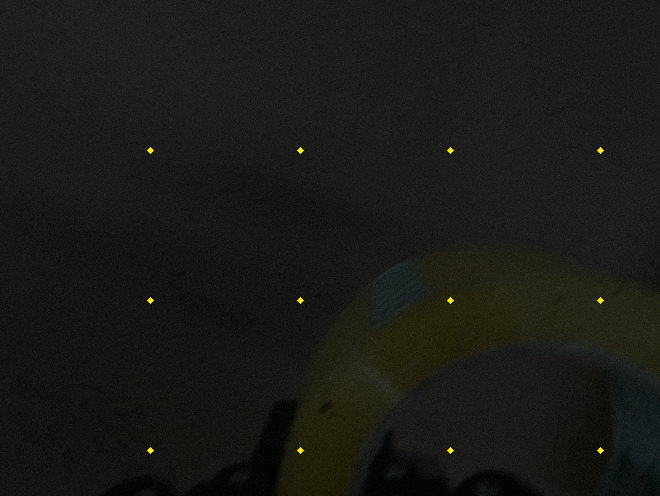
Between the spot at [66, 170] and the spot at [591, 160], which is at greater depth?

spot at [66, 170]

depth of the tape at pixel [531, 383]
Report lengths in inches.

14.6

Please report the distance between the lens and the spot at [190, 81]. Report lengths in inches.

14.9

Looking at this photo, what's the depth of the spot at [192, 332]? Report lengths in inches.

15.8

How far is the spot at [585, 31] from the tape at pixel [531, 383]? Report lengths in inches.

9.5

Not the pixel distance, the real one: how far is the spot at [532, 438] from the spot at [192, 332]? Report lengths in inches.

10.0

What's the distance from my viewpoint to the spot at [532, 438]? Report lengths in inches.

14.7

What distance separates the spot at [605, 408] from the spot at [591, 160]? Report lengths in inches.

6.7

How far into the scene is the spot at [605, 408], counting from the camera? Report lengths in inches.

14.1

